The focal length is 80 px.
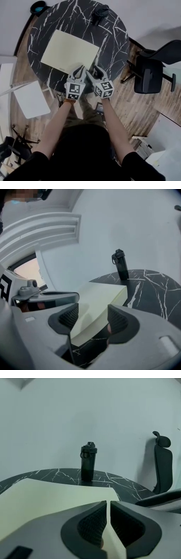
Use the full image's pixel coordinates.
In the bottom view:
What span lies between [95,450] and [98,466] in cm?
44.4

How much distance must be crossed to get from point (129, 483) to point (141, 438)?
0.671 m

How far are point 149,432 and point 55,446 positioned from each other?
1.092m

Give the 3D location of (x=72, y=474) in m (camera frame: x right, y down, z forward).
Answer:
(-0.113, 0.039, 0.517)

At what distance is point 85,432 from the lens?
0.752 metres

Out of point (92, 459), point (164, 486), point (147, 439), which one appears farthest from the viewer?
point (147, 439)

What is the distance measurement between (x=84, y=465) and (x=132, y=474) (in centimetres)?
71.0

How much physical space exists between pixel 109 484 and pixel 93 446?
219 millimetres

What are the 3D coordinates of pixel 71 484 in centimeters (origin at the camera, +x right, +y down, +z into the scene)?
(-9.5, 7.8, 40.4)

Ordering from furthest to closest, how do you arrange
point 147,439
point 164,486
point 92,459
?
1. point 147,439
2. point 164,486
3. point 92,459

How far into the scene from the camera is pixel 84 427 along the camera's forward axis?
739 millimetres

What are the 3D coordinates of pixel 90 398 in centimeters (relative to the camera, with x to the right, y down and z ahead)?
(-3.9, -71.0, 66.3)

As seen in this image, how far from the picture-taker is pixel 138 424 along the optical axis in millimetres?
731

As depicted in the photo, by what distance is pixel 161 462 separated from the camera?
56.9 cm

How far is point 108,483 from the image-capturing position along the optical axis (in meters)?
0.430

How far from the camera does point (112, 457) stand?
2.672 ft

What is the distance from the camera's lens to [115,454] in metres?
0.806

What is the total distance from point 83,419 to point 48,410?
0.390 meters

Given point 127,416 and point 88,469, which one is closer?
point 88,469

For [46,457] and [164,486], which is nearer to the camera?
[164,486]

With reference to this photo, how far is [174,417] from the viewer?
26.28 inches

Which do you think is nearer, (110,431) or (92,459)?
(92,459)

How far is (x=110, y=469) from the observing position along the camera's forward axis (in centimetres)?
84.5
